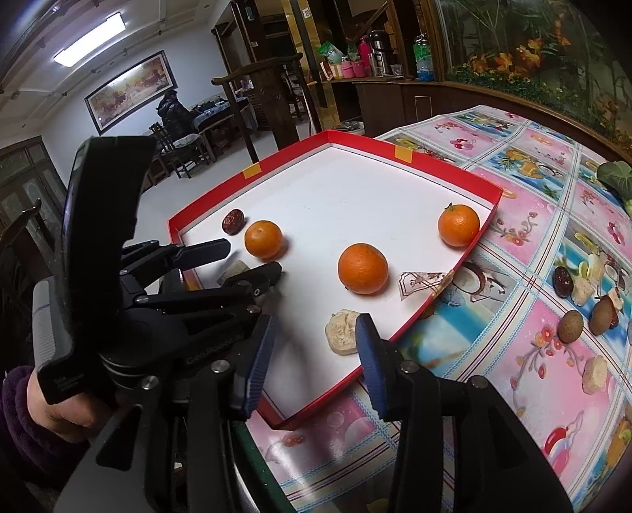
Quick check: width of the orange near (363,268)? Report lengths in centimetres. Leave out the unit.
3
